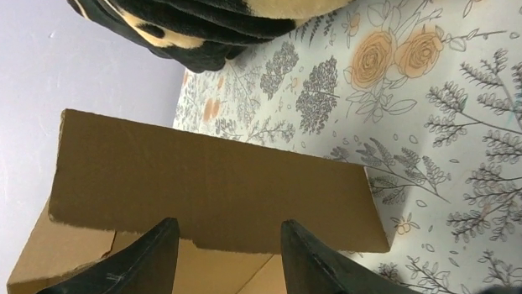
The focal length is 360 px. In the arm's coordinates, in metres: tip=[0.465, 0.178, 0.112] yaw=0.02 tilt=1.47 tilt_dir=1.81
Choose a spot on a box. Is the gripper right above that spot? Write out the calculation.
Box: pixel (142, 173)
Where the gripper would land: (416, 253)
Offset right in the image ≈ -0.018 m
Offset up in the image ≈ 0.025 m
Image right, in the arm's axes = (cos(yaw), sin(yaw)) = (cos(0.02), sin(0.02)) = (1.000, 0.020)
Image up, in the arm's axes = (-sin(yaw), cos(yaw)) = (-0.020, 1.000)
Move = offset right × image right + offset up × image up = -0.018 × (1.000, 0.020) + 0.025 × (-0.020, 1.000) = (-0.018, 0.025) m
Target = tip + move = (0.465, 0.178) + (-0.018, 0.025) = (0.447, 0.203) m
Length of the move = √((-0.018)² + 0.025²) = 0.031 m
Lined up (within 0.02 m)? 0.031 ≥ 0.02, so no
